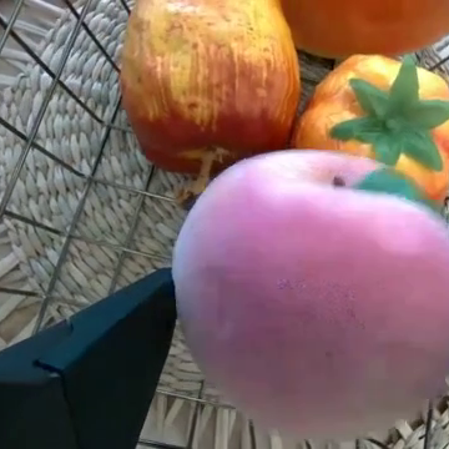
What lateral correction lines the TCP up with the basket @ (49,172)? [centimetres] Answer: Left by 12.1 centimeters
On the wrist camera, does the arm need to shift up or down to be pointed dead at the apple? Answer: Up
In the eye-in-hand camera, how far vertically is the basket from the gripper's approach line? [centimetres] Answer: Up by 1.2 centimeters
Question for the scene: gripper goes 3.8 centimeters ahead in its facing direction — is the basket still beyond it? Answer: Yes
